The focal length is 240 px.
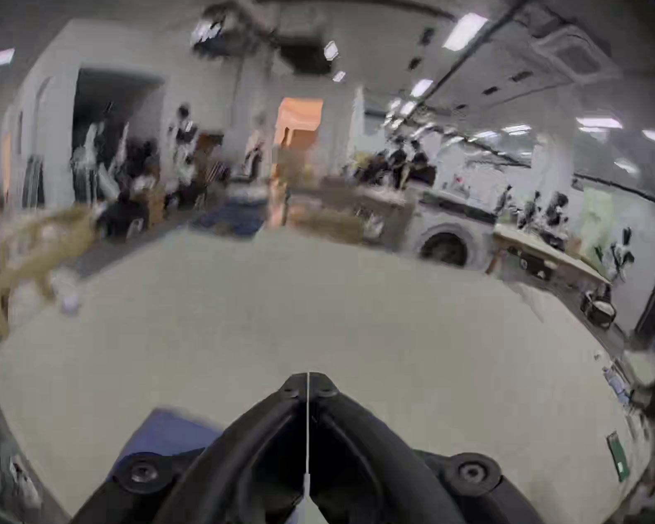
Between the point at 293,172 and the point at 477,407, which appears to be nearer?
the point at 477,407

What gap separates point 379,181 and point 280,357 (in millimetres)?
2612

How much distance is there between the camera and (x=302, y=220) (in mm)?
1768

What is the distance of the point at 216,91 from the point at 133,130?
2.120 m

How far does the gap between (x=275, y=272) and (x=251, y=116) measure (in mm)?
5756

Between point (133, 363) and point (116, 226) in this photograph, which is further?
point (116, 226)

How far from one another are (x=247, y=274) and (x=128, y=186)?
8.037ft

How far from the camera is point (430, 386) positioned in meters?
0.383

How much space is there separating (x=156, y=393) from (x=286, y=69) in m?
7.023

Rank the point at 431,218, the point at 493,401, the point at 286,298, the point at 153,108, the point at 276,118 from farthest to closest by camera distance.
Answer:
1. the point at 276,118
2. the point at 153,108
3. the point at 431,218
4. the point at 286,298
5. the point at 493,401

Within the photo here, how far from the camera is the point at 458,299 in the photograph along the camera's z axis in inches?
28.48

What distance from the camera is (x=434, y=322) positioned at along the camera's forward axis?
0.582 meters

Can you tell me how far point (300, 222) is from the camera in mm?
1721

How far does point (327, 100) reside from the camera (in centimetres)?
517.3

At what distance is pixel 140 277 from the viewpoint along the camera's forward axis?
0.492 m

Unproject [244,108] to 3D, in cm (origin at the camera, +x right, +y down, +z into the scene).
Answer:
(-193.4, -378.3, 477.0)

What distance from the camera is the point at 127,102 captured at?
9.545 ft

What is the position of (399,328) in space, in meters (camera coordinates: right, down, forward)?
(0.173, 0.156, 0.534)

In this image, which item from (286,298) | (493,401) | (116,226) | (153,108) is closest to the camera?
(493,401)

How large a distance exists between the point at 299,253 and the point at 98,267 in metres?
1.999

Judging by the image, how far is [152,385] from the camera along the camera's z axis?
26.5 centimetres

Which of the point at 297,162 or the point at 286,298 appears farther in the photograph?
the point at 297,162

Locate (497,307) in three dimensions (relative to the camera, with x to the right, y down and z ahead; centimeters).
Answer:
(62.7, 15.8, 71.5)
